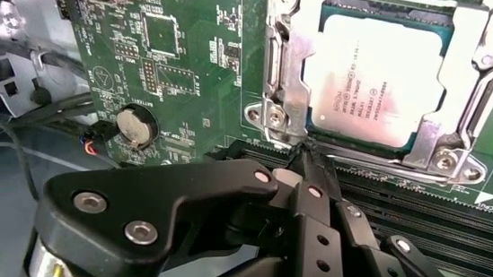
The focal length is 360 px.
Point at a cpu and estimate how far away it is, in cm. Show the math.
Position in the image: (382, 77)
Edge pixels: (306, 64), (440, 97)
Size in pixels = sqrt((440 - 306)^2 + (97 - 64)^2) = 138 px
Real size: about 4.9 cm
Distance = focal length * real size / size in pixels = 360 * 4.9 / 138 = 12.8 cm
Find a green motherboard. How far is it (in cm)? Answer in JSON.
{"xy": [180, 58], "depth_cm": 15.8}
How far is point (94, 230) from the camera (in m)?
0.069
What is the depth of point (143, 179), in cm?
8.8
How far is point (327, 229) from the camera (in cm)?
10.3
